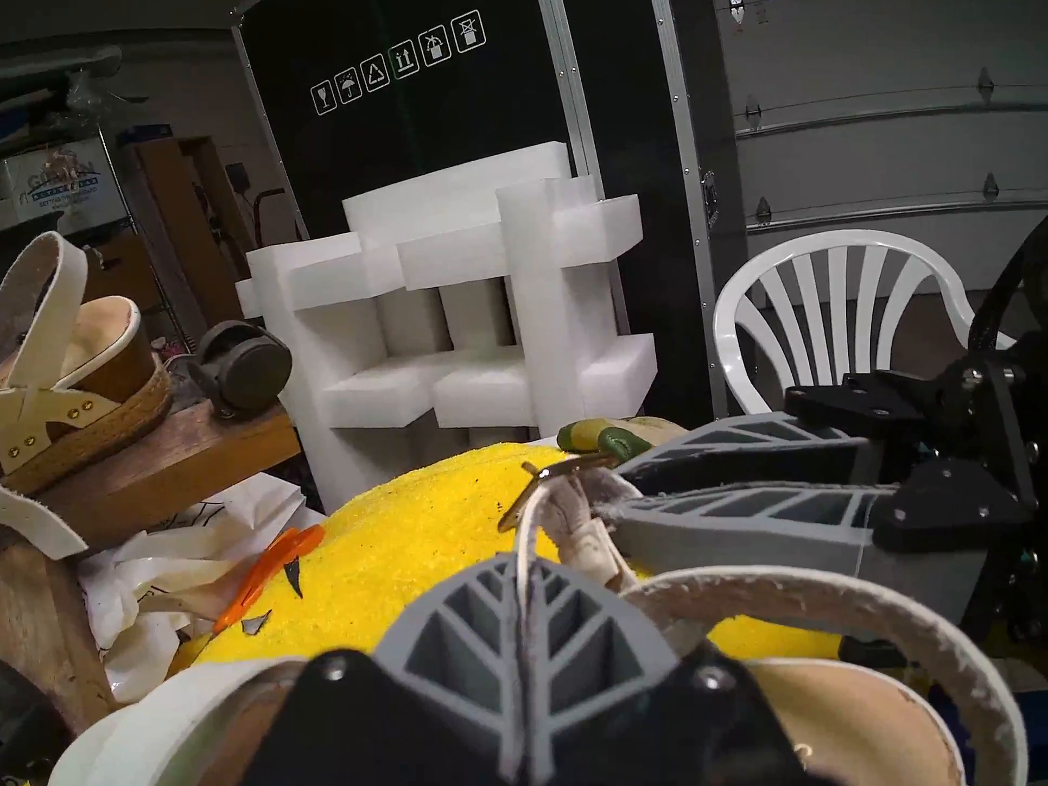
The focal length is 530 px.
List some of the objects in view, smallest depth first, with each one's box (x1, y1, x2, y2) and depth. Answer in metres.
- white plastic bag: [78, 473, 322, 651], 0.289 m
- white plastic chair: [713, 229, 974, 414], 1.095 m
- wooden beam: [130, 138, 243, 326], 2.241 m

